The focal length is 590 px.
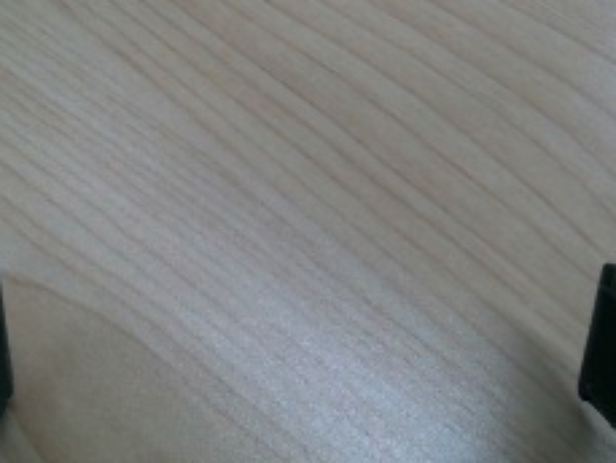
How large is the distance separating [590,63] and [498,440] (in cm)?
9.2

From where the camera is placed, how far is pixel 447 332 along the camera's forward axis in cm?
10.8

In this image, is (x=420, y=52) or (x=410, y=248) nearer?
(x=410, y=248)

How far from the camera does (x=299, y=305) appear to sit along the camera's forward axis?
107mm

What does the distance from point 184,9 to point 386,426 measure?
0.344 feet

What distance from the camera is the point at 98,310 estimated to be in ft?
0.335

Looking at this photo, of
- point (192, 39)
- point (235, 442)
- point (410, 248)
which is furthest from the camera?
point (192, 39)

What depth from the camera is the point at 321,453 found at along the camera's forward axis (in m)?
0.096

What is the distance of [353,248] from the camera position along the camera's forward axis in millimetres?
114

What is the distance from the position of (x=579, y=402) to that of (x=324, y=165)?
63 millimetres

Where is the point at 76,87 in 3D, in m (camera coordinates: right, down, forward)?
(-0.052, -0.032, 0.126)

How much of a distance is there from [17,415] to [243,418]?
0.038 meters

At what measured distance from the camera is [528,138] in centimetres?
13.2

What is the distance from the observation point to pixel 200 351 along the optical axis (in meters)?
0.101

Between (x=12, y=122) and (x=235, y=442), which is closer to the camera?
(x=235, y=442)

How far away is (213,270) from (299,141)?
35 millimetres

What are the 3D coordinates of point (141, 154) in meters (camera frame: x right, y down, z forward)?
(-0.035, -0.016, 0.119)

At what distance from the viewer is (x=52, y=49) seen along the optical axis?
130 millimetres

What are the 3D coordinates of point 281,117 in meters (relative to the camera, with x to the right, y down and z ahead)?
(-0.006, -0.025, 0.128)

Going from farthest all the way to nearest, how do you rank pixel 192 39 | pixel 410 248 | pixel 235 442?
pixel 192 39
pixel 410 248
pixel 235 442

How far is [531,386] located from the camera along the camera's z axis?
0.105m

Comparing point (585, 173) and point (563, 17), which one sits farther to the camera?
point (563, 17)

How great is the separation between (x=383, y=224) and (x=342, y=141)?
21 millimetres
